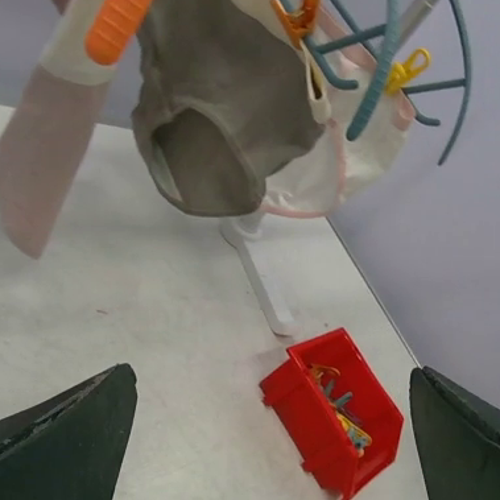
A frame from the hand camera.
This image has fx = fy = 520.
If someone behind the camera can't find the yellow clip at [404, 71], should I say check to the right or left of the orange clip at [298, 23]? Format: JSON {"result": "right"}
To move the yellow clip at [404, 71] off the picture by the shortest route, should it be slid right or left? Format: JSON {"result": "right"}
